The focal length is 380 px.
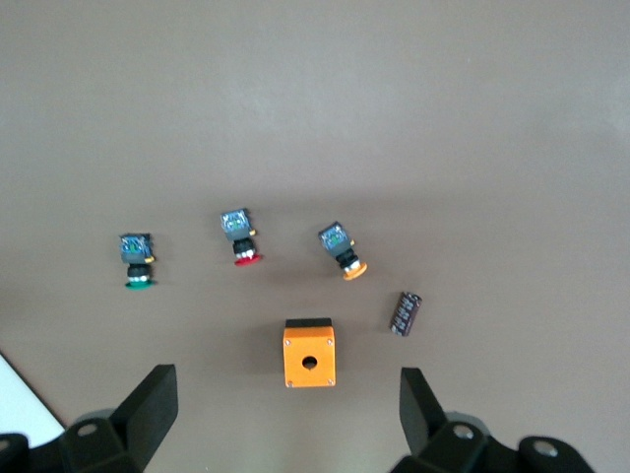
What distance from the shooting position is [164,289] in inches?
22.62

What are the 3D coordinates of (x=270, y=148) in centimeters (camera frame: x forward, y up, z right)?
(52.7, 12.4, -6.5)

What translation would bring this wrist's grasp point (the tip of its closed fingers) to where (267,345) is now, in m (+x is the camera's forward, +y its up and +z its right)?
(0.438, -0.110, -0.069)

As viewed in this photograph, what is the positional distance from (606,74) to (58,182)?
773mm

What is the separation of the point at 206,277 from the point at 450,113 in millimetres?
422

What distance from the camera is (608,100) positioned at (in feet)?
1.72

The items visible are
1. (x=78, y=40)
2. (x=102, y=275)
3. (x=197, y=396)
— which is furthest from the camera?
(x=197, y=396)

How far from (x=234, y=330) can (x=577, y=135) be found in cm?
57.8

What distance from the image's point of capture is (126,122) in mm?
514

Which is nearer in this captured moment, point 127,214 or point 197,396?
point 127,214

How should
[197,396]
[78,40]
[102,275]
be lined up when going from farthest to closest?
1. [197,396]
2. [102,275]
3. [78,40]

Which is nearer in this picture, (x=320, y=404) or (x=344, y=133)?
(x=344, y=133)

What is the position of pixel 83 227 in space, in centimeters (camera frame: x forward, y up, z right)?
(54.8, 1.6, -34.0)

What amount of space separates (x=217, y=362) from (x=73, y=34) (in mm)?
499

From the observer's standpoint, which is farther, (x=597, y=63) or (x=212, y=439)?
(x=212, y=439)

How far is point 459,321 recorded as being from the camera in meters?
0.60

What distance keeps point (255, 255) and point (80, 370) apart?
0.35 meters

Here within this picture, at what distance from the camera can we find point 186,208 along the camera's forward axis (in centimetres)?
54.5

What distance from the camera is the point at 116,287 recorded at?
572mm

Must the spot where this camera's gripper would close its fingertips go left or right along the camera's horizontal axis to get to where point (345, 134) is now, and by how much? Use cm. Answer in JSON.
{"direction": "right", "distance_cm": 4.9}

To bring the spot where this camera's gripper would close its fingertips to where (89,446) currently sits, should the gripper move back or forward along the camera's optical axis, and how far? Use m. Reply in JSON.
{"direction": "back", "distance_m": 0.064}

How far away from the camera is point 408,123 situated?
52.4 centimetres

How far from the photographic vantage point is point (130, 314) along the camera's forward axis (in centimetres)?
58.3

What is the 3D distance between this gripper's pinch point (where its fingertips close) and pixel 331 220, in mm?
402

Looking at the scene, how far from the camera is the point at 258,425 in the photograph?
25.15 inches

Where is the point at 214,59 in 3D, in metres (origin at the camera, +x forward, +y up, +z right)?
(0.497, 0.234, -0.136)

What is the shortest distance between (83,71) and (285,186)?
305mm
